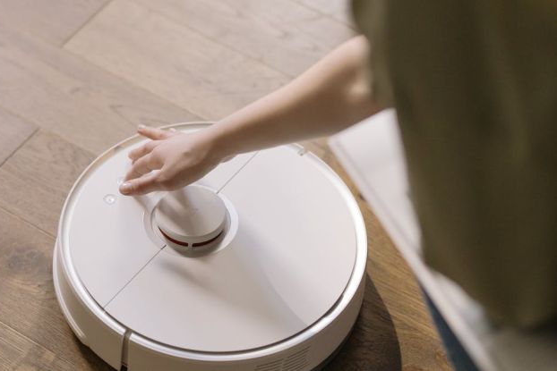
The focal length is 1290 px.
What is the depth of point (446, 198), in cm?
93.4
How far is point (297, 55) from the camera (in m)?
1.77
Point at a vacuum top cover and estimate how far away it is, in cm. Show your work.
Location: (214, 248)
Edge pixels: (61, 250), (356, 245)
Size in the image = √((356 − 61)² + (250 − 245)²) = 295 px
Physical size ≈ 33.0 cm
Depth = focal length × physical size / size in the image = 1290 × 33.0 / 295 = 144.3 cm
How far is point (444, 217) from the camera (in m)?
0.94
